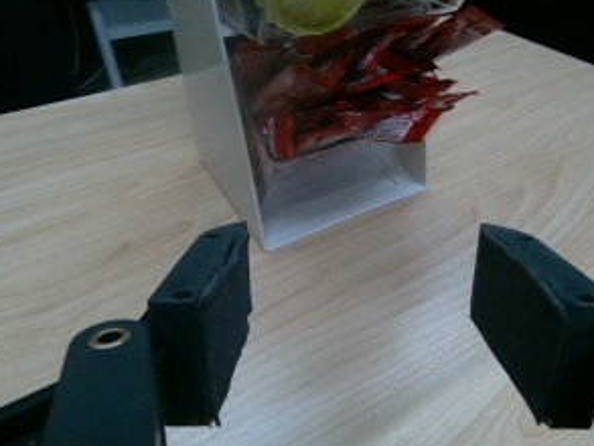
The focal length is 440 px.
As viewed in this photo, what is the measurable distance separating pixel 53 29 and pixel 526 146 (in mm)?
1513

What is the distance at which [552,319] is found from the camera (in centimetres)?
6.9

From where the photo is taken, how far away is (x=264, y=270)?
277mm

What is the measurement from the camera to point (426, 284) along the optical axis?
0.266 m

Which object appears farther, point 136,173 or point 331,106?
point 136,173

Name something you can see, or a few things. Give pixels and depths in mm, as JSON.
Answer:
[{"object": "dispenser", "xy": [215, 118], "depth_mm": 287}, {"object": "red packets", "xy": [347, 84], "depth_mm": 235}]

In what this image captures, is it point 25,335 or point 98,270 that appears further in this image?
point 98,270

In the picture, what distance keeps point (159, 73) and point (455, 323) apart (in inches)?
80.08

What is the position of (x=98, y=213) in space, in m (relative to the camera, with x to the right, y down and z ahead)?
(-0.141, -0.006, 0.321)

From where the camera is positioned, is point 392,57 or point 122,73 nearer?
point 392,57

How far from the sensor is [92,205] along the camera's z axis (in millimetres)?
328

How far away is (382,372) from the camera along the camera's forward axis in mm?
223

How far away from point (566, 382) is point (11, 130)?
1.527ft

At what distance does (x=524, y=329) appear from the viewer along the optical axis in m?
0.078

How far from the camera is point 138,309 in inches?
10.12

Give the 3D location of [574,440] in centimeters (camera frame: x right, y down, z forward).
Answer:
(12.9, 10.1, 19.4)

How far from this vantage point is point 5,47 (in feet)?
4.844

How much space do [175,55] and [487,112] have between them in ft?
6.492
